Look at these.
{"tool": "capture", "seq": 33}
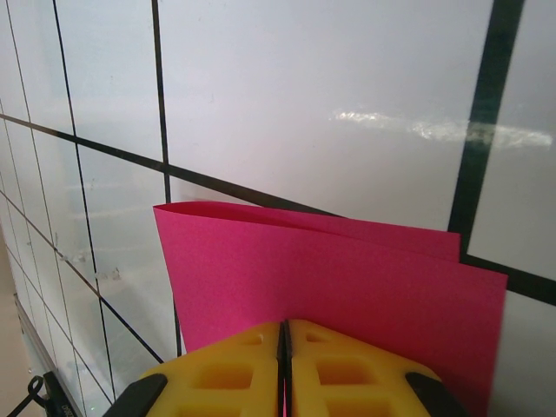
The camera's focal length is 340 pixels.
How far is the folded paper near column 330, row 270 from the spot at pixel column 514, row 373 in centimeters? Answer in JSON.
{"estimate_cm": 3.8}
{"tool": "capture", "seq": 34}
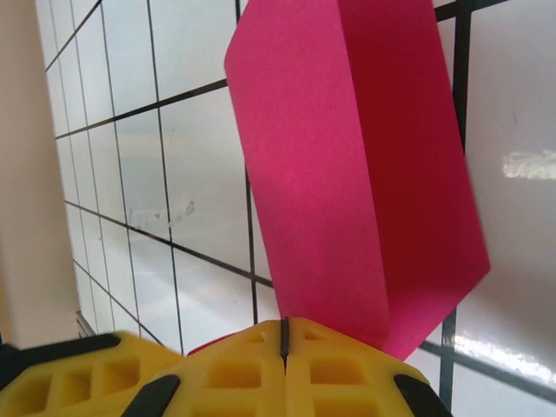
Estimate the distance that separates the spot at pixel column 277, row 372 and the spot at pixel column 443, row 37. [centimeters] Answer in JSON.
{"estimate_cm": 9.6}
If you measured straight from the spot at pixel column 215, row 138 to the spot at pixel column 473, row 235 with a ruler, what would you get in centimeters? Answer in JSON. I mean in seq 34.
{"estimate_cm": 13.8}
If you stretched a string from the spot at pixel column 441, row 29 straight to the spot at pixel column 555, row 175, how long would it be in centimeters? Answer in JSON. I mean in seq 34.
{"estimate_cm": 4.9}
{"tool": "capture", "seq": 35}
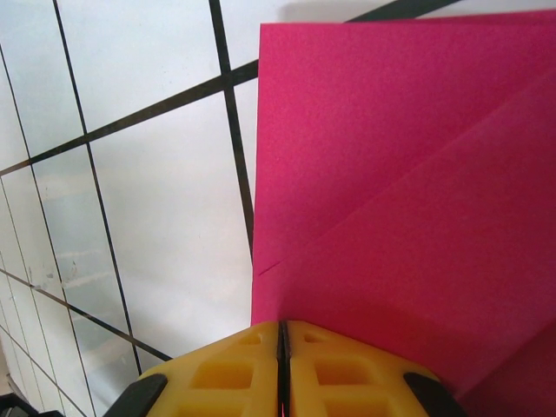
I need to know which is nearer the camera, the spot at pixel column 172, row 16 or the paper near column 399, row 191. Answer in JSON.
{"estimate": "paper near column 399, row 191"}
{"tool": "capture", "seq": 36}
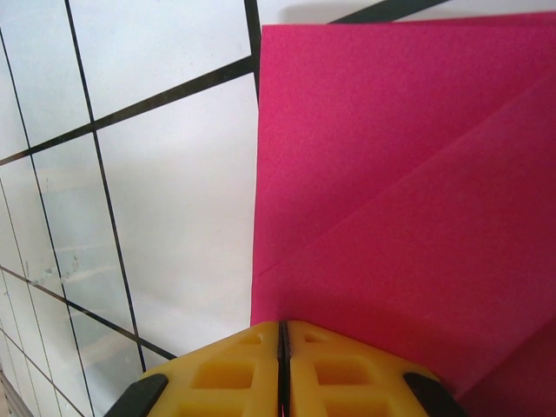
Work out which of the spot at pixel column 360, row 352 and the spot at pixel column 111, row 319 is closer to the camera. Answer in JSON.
{"estimate": "spot at pixel column 360, row 352"}
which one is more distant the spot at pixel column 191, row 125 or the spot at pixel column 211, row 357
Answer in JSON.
{"estimate": "spot at pixel column 191, row 125"}
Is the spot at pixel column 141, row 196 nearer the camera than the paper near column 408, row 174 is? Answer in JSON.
{"estimate": false}
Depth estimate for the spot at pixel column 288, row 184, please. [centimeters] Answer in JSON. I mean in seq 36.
{"estimate_cm": 7.8}
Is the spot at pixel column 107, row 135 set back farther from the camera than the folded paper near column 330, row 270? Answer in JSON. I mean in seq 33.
{"estimate": true}
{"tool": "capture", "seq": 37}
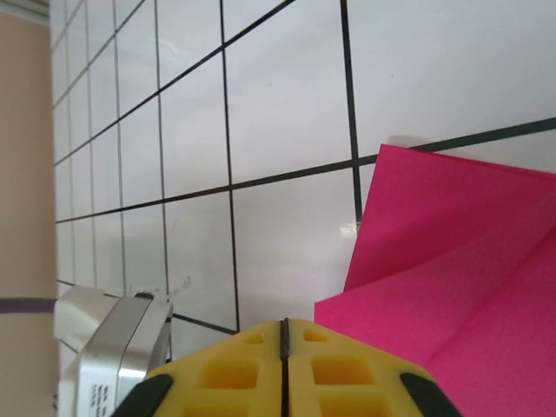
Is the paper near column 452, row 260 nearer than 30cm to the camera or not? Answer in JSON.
{"estimate": true}
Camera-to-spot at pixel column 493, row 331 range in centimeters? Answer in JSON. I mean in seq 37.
{"estimate_cm": 12.4}
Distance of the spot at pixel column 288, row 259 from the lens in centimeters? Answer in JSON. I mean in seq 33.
{"estimate_cm": 8.6}
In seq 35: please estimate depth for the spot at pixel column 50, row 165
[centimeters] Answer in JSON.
{"estimate_cm": 19.7}
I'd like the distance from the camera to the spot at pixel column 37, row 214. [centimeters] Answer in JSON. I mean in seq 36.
{"estimate_cm": 23.0}
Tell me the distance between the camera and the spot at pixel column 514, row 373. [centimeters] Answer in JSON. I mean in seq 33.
{"estimate_cm": 5.8}
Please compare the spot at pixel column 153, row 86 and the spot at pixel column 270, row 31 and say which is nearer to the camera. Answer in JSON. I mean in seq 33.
{"estimate": "spot at pixel column 270, row 31"}
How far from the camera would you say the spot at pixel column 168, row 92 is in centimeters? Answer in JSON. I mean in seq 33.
{"estimate_cm": 11.3}
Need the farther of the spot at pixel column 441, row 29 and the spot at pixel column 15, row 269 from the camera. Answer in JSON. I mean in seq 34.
{"estimate": "spot at pixel column 15, row 269"}
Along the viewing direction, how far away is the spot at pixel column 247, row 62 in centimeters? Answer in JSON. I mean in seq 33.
{"estimate_cm": 8.6}
